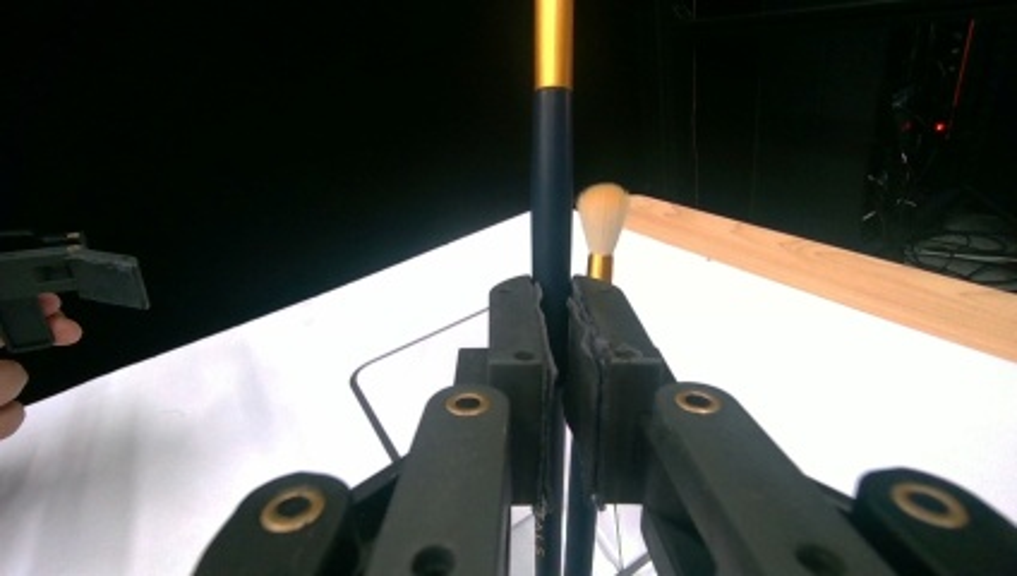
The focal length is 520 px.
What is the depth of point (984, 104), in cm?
149.5
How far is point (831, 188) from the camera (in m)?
1.372
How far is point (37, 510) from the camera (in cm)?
27.4
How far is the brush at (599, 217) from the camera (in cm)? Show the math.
Physical size ≈ 2.2 cm
Edges: (587, 264), (608, 183)
Size in pixels = √((608 − 587)² + (264 − 183)²) = 84 px
Depth = focal length × physical size ÷ size in pixels = 520 × 2.2 ÷ 84 = 13.6 cm
